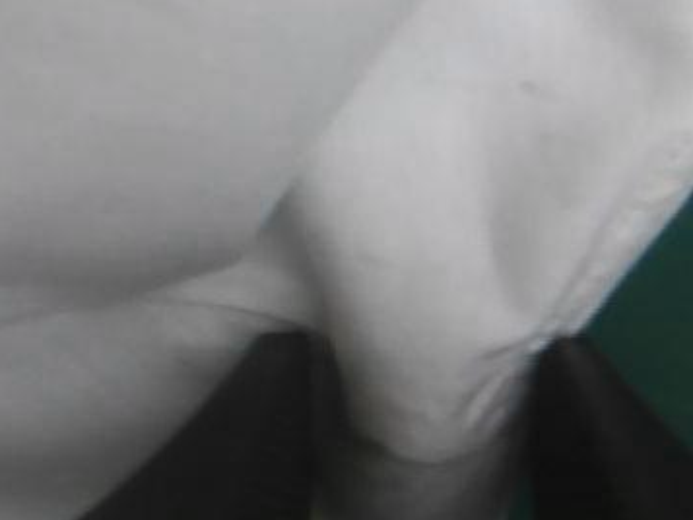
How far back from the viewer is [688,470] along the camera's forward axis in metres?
0.088

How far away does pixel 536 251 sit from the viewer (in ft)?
0.375

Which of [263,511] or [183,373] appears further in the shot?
[183,373]

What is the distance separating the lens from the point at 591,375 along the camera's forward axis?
0.107m

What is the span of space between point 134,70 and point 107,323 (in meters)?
0.034

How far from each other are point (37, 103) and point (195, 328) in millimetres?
34

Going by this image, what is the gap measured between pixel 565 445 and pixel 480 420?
2.1 centimetres

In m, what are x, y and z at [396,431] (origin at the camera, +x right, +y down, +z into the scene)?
(0.006, 0.021, 0.122)

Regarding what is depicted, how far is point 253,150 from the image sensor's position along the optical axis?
4.47 inches

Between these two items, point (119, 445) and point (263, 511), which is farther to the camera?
point (119, 445)

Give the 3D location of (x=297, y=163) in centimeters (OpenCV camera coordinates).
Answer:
(-0.6, -1.1, 11.5)

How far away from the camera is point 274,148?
114mm

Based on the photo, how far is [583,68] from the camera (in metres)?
0.110

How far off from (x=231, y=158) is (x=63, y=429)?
4.3cm

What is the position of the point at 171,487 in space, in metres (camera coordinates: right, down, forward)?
(-0.015, 0.019, 0.087)

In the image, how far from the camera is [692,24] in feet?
0.343

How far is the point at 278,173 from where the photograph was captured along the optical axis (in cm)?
11.5

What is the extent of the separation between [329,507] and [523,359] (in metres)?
0.033

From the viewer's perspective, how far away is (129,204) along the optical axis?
4.50 inches

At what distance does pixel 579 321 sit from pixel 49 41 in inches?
2.79
